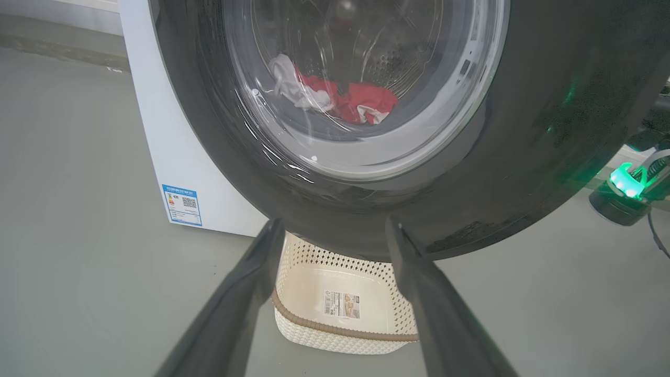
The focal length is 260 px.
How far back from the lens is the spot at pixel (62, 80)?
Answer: 95.9 cm
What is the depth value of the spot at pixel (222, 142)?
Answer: 39.2 cm
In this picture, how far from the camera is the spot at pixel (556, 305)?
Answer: 71.7 cm
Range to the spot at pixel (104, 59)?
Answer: 100.4 cm
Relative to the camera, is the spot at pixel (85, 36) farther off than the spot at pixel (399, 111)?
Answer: yes
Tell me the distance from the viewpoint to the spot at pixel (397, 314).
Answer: 55.4 cm
